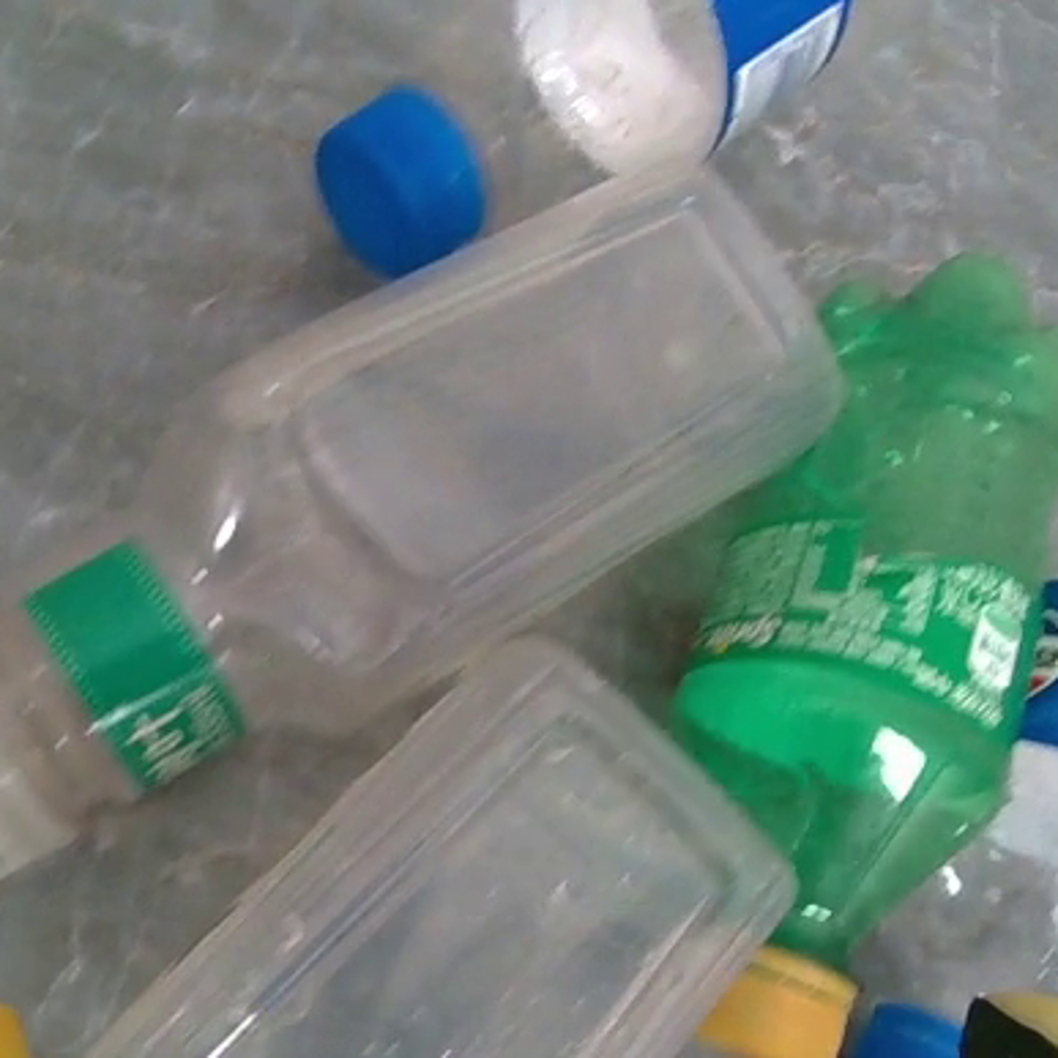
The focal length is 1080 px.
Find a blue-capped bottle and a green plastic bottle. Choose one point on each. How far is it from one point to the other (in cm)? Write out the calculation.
Blue-capped bottle: at (526, 99), depth ≈ 24.9 cm
Green plastic bottle: at (854, 687), depth ≈ 17.8 cm
Offset across the image ≈ 14.4 cm
Depth offset = 24.9 - 17.8 = 7.1 cm
Total distance = sqrt(offset across the image^2 + depth offset^2) = sqrt(14.4^2 + 7.1^2) = 16.1 cm
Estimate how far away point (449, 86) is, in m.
0.242
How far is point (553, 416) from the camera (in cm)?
16.6
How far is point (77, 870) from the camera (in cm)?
18.3
